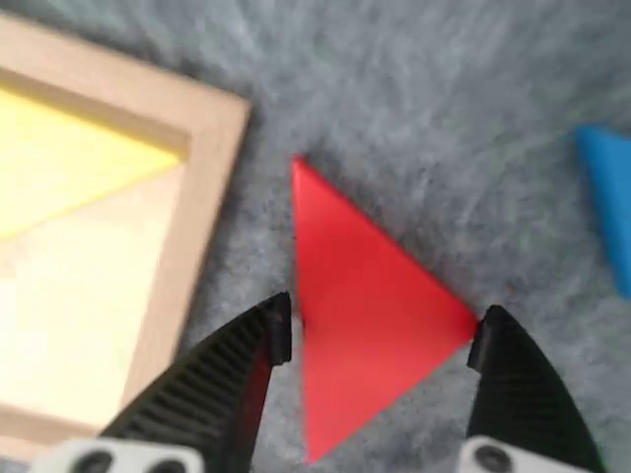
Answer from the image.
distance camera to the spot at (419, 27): 0.097 meters
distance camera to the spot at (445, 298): 0.112 meters
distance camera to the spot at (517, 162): 0.107 meters
